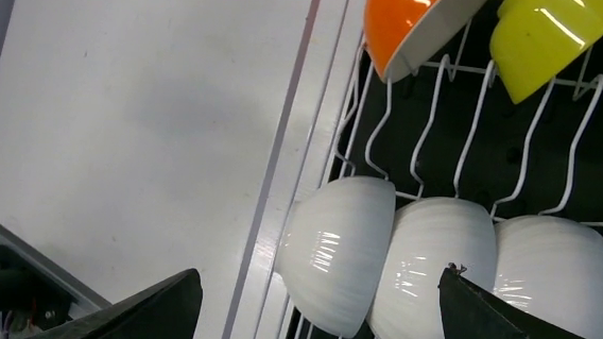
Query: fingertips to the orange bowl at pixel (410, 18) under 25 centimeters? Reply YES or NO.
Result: YES.
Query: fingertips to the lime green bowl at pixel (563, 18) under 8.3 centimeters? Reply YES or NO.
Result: NO.
